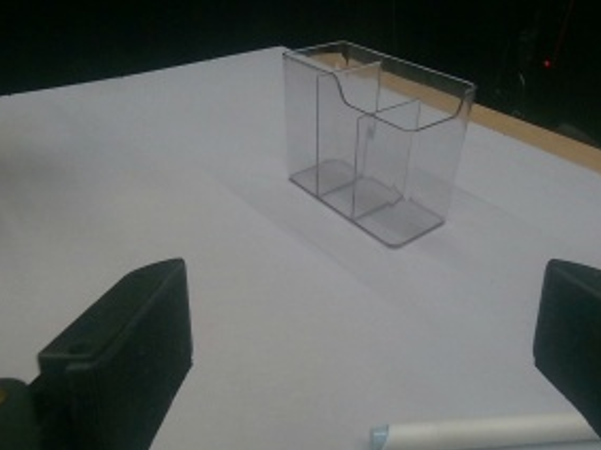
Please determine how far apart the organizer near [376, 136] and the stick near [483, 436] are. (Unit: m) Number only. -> 0.173
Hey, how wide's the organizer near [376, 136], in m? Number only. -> 0.129
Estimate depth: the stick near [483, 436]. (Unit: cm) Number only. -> 20.1
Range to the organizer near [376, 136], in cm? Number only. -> 27.8
